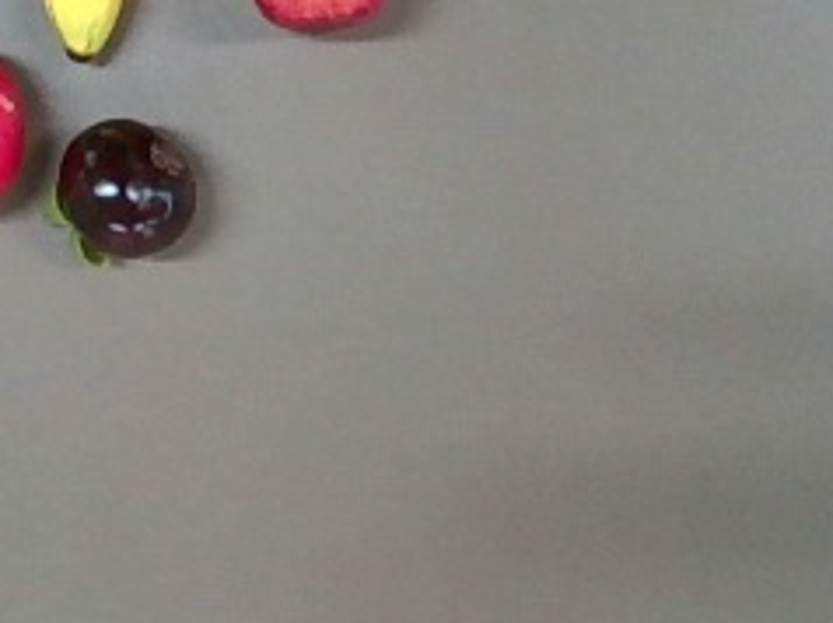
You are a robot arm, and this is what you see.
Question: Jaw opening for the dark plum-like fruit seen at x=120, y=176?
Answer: That'd be about 2.3 inches.

